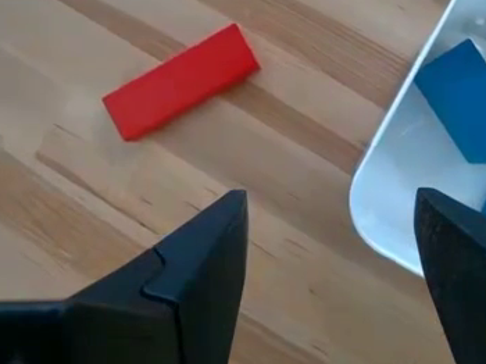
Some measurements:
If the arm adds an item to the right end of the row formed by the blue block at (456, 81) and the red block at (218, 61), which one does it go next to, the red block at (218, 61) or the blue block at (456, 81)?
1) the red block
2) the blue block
2

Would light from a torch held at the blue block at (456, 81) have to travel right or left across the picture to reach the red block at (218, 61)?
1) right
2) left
2

